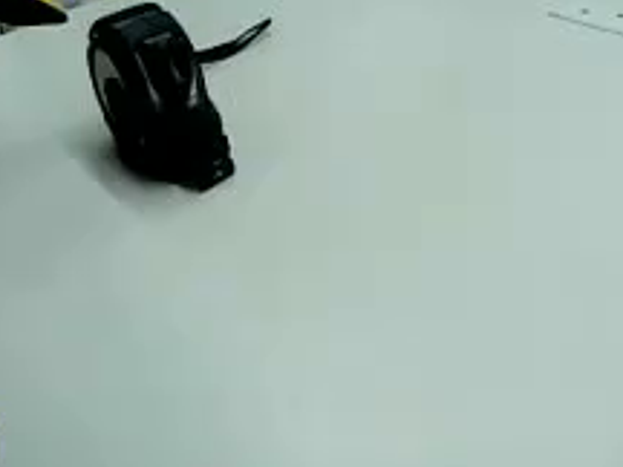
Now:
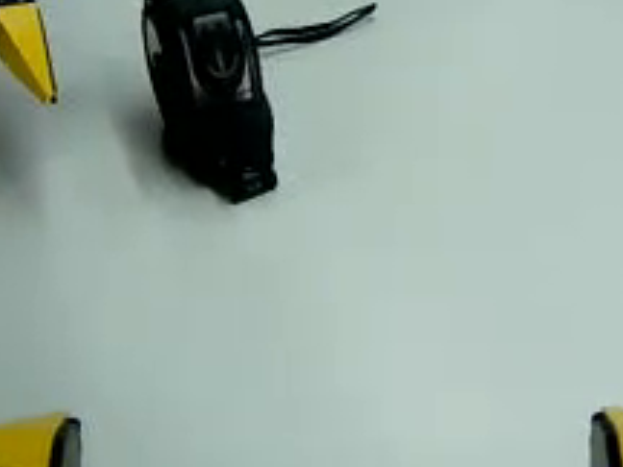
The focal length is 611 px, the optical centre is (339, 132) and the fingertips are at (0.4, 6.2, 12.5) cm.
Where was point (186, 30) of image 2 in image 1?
[139, 51]
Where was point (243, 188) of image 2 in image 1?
[212, 175]
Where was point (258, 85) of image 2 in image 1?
[202, 91]
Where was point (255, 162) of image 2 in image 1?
[218, 152]
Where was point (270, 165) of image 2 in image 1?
[228, 155]
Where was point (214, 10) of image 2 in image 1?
[161, 31]
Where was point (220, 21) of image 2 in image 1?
[168, 39]
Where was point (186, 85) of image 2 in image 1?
[146, 98]
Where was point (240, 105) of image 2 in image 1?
[191, 110]
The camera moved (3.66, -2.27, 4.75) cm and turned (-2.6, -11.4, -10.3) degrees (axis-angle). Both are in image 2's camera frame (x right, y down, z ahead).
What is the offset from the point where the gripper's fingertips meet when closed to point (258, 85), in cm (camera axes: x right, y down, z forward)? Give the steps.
Match in image 1: (202, 91)
Lens distortion: small
Without the rotation = (202, 91) rotated by (2.6, 11.4, 10.3) degrees = (337, 52)
Shift in x = 337 - 258 = 79 px
Pixels from centre = 337 - 339 = -2 px
Depth = (focal length * move right - pixels from centre * move ahead) / shift = (611 * 3.66 - (-2) * 4.75) / 79 = (2236.26 - (-9.5)) / 79 = 2245.76 / 79 = 28.4 cm
Right of the camera = (x - centre x) * depth / focal length = (258 - 339) * 28.4 / 611 = -3.8 cm
Down from the camera = (y - centre y) * depth / focal length = (85 - 132) * 28.4 / 611 = -2.2 cm
Offset = (right, down, depth) - fingertips = (-3.8, -2.2, 28.4) - (0.4, 6.2, 12.5) = (-4.2, -8.4, 15.9) cm
Between the fingers? no
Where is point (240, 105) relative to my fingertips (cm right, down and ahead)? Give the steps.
Match in image 1: (191, 110)
Lens distortion: small
Without the rotation = (191, 110) rotated by (2.6, 11.4, 10.3) degrees = (323, 68)
Shift in x = 323 - 240 = 83 px
Pixels from centre = 323 - 339 = -16 px
Depth = (focal length * move right - pixels from centre * move ahead) / shift = (611 * 3.66 - (-16) * 4.75) / 83 = (2236.26 - (-76)) / 83 = 2312.26 / 83 = 27.9 cm
Right of the camera = (x - centre x) * depth / focal length = (240 - 339) * 27.9 / 611 = -4.5 cm
Down from the camera = (y - centre y) * depth / focal length = (105 - 132) * 27.9 / 611 = -1.2 cm
Offset = (right, down, depth) - fingertips = (-4.5, -1.2, 27.9) - (0.4, 6.2, 12.5) = (-4.9, -7.4, 15.4) cm
Between the fingers? no
